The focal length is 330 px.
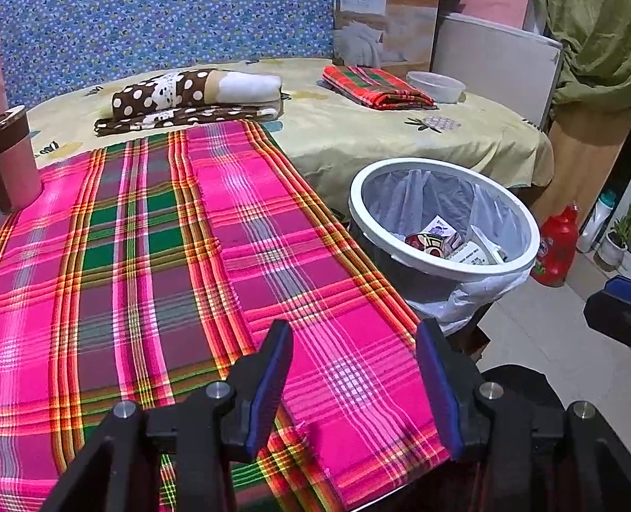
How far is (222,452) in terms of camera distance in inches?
2.46

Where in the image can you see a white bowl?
(435, 85)

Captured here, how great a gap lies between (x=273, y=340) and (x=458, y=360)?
0.058m

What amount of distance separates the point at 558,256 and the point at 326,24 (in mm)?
1409

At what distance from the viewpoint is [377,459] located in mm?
159

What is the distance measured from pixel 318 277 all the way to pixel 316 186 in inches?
16.99

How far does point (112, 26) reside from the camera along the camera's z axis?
2.997 ft

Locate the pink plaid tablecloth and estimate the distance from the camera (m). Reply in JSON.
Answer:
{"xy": [145, 281], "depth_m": 0.258}

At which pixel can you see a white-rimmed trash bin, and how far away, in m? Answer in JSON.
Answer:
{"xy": [358, 201], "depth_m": 0.354}

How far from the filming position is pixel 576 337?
77.2cm

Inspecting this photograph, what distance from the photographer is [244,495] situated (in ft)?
0.461

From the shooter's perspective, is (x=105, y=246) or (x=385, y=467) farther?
(x=105, y=246)

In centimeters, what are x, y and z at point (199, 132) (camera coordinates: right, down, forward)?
(-18.9, -19.4, 47.7)

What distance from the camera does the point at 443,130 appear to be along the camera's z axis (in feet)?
2.576

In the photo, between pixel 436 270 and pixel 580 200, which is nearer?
pixel 436 270

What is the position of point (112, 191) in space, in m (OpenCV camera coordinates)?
(-0.265, -0.079, 0.361)

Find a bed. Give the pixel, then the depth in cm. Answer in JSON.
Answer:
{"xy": [358, 126], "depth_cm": 73.4}

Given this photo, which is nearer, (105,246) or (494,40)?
(105,246)

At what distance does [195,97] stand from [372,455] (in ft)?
2.639

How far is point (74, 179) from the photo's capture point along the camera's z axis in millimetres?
378

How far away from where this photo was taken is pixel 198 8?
3.375 feet
